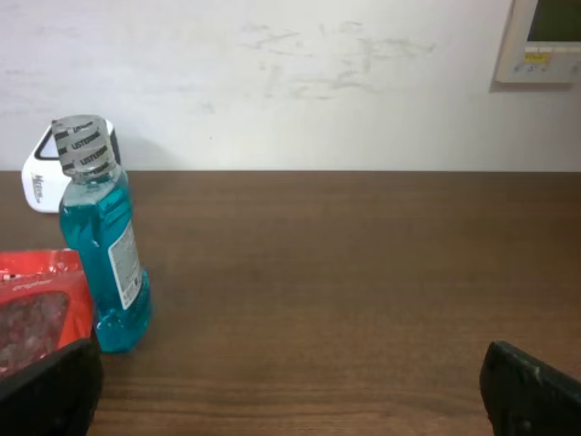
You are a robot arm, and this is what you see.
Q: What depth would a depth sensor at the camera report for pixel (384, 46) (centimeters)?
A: 55.0 centimetres
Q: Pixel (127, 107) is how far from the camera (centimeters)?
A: 58.1 centimetres
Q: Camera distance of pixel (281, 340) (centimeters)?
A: 32.1 centimetres
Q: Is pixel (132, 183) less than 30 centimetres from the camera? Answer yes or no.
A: No
